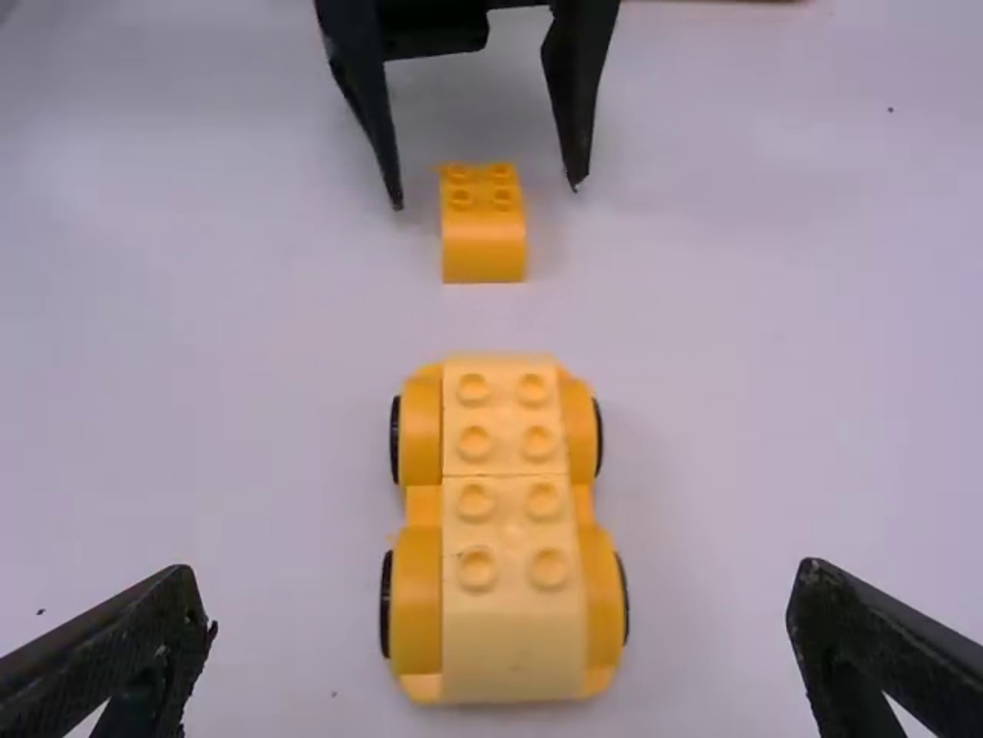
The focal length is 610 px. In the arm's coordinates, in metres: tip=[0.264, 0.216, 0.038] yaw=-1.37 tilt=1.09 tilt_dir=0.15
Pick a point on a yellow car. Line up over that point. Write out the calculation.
Yellow car: pixel (503, 598)
Going straight down, the gripper lands at: (482, 656)
Error right in the image ≈ 0.004 m
Error up in the image ≈ 0.011 m
Image right, in the arm's axes = (cos(yaw), sin(yaw)) = (cos(-1.37), sin(-1.37)) = (0.199, -0.980)
Image up, in the arm's axes = (-sin(yaw), cos(yaw)) = (0.980, 0.199)
Move = error right × image right + error up × image up = 0.004 × (0.199, -0.980) + 0.011 × (0.980, 0.199) = (0.012, -0.002) m
New position = tip + move = (0.264, 0.216) + (0.012, -0.002) = (0.276, 0.214) m
Length of the move = √(0.012² + (-0.002)²) = 0.012 m
Already lined up (within 0.02 m)? 0.012 < 0.02, so yes
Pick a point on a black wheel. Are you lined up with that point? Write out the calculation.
Black wheel: pixel (387, 561)
Going straight down, the gripper lands at: (482, 656)
Error right in the image ≈ -0.023 m
Error up in the image ≈ 0.024 m
Image right, in the arm's axes = (cos(yaw), sin(yaw)) = (cos(-1.37), sin(-1.37)) = (0.199, -0.980)
Image up, in the arm's axes = (-sin(yaw), cos(yaw)) = (0.980, 0.199)
Move = error right × image right + error up × image up = -0.023 × (0.199, -0.980) + 0.024 × (0.980, 0.199) = (0.019, 0.027) m
New position = tip + move = (0.264, 0.216) + (0.019, 0.027) = (0.283, 0.243) m
Length of the move = √(0.019² + 0.027²) = 0.033 m
Lined up (within 0.02 m)? 0.033 ≥ 0.02, so no
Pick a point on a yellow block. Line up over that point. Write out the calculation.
Yellow block: pixel (483, 219)
Going straight down, the gripper lands at: (482, 656)
Error right in the image ≈ 0.000 m
Error up in the image ≈ 0.154 m
Image right, in the arm's axes = (cos(yaw), sin(yaw)) = (cos(-1.37), sin(-1.37)) = (0.199, -0.980)
Image up, in the arm's axes = (-sin(yaw), cos(yaw)) = (0.980, 0.199)
Move = error right × image right + error up × image up = 0.000 × (0.199, -0.980) + 0.154 × (0.980, 0.199) = (0.151, 0.031) m
New position = tip + move = (0.264, 0.216) + (0.151, 0.031) = (0.415, 0.247) m
Length of the move = √(0.151² + 0.031²) = 0.154 m
Already lined up (within 0.02 m)? 0.154 ≥ 0.02, so no
